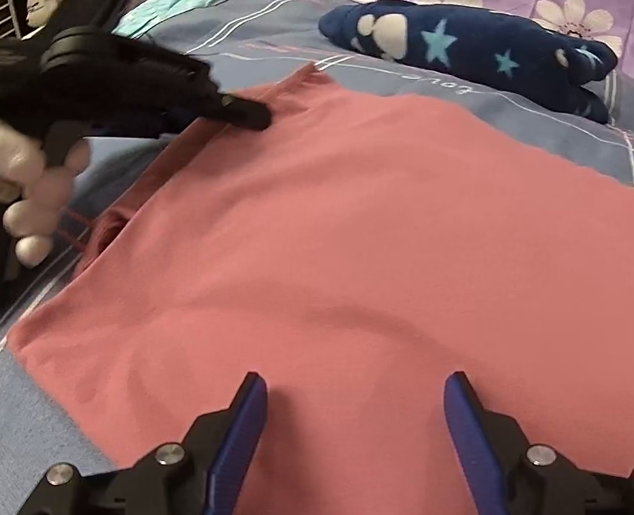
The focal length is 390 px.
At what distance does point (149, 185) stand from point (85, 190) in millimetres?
69

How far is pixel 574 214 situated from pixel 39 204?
0.284 m

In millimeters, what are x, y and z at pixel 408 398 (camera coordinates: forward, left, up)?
(121, -30, -47)

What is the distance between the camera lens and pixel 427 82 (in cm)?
31.7

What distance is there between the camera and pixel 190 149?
217 millimetres

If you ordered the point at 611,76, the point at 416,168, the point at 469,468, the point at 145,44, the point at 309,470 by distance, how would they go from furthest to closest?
the point at 611,76 > the point at 416,168 > the point at 145,44 > the point at 309,470 > the point at 469,468

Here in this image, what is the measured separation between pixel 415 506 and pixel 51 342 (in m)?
0.160

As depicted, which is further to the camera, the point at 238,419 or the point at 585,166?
the point at 585,166

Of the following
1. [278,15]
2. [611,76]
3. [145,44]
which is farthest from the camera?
[278,15]

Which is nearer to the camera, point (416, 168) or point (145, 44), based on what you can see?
point (145, 44)

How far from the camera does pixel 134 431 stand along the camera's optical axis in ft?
0.384

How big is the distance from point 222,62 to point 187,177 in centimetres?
26.5

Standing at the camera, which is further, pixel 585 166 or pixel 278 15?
pixel 278 15

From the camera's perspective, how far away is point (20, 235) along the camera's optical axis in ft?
0.505

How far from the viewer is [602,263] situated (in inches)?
6.23

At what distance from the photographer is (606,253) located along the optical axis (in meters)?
0.163

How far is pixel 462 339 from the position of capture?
0.134m

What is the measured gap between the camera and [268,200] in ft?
0.635

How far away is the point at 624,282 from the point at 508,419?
124 millimetres

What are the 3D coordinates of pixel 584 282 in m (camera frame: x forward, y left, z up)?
(0.150, -0.124, -0.010)

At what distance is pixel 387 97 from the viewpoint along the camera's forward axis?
0.960ft

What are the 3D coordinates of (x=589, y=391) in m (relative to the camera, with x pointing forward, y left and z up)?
(0.115, -0.102, -0.050)

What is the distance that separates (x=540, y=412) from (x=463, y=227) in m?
0.094
